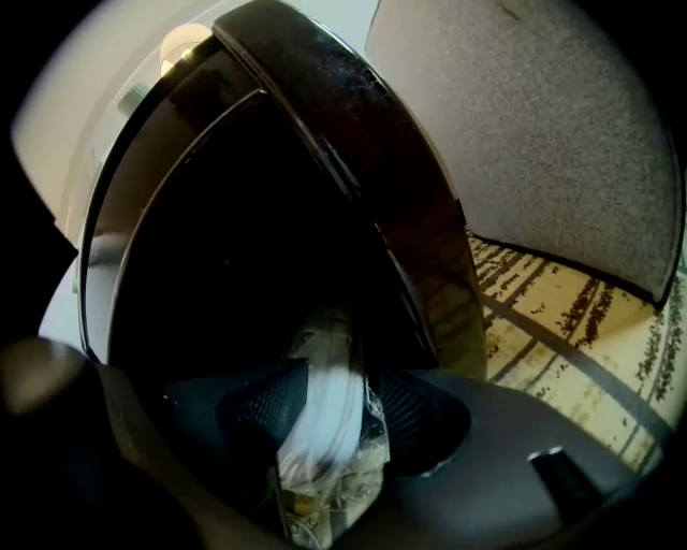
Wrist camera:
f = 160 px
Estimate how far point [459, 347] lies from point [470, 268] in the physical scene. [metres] About 0.041 metres.
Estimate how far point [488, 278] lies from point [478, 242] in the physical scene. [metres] About 0.201 metres.
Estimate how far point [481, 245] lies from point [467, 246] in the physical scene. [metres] About 0.511 metres.
